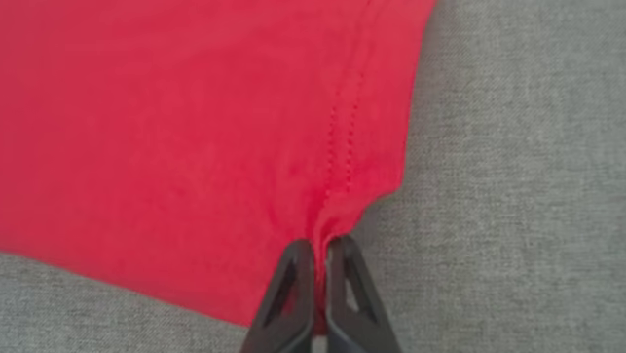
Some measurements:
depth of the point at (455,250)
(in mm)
It's 132 millimeters away.
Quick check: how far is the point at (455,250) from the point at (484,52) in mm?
It's about 60 millimeters.
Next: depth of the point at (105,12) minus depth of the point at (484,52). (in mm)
by 26 millimeters
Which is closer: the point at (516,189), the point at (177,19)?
The point at (516,189) is the nearer one.
